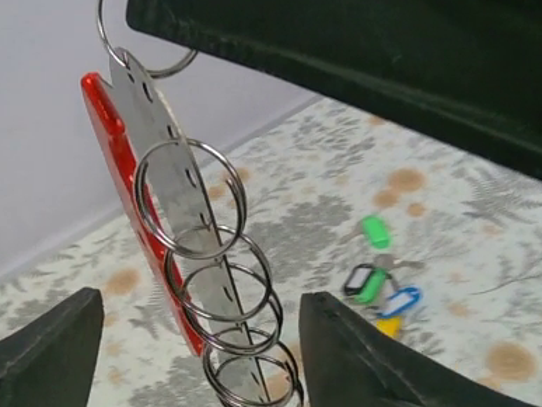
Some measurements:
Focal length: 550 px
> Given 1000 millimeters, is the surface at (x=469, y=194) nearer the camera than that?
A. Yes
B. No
A.
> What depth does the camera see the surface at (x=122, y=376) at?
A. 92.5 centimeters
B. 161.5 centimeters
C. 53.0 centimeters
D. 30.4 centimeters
C.
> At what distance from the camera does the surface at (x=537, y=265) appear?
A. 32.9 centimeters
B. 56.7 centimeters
B.
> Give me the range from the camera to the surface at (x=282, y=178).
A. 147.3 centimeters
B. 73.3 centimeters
B.
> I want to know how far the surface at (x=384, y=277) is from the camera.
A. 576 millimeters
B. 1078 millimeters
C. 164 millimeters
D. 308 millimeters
A.
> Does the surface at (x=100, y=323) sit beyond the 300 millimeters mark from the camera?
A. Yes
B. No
B.
